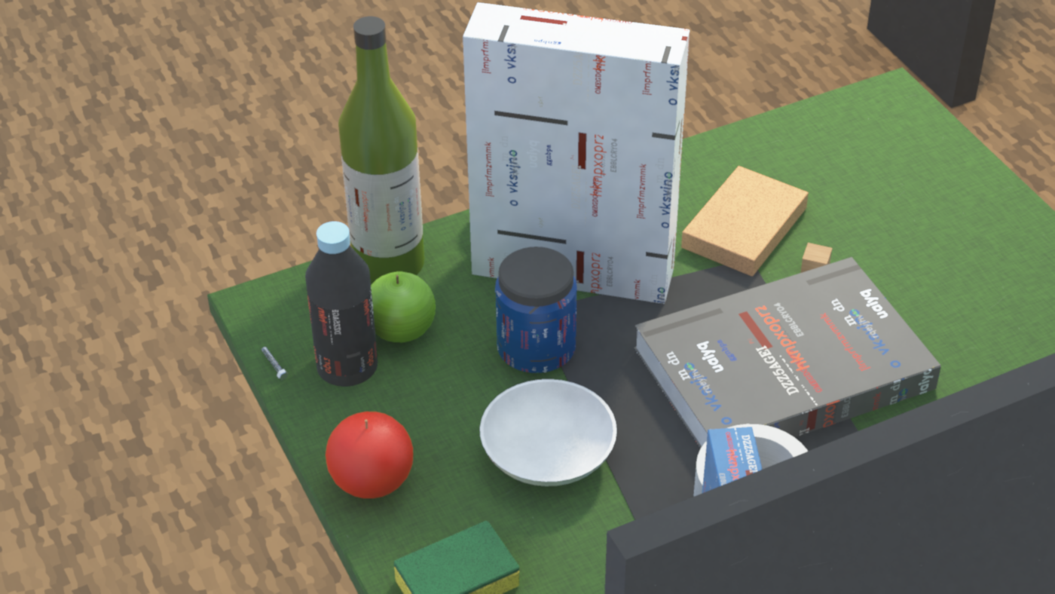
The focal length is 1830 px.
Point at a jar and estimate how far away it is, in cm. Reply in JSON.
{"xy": [536, 310], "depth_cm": 174.3}
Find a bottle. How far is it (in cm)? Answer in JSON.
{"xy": [340, 309], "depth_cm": 172.4}
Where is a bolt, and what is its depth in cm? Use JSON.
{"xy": [275, 364], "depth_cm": 181.0}
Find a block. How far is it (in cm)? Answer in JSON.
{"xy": [815, 257], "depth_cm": 188.9}
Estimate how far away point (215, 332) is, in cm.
306.7
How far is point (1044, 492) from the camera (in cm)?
105.9
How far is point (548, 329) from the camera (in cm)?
176.1
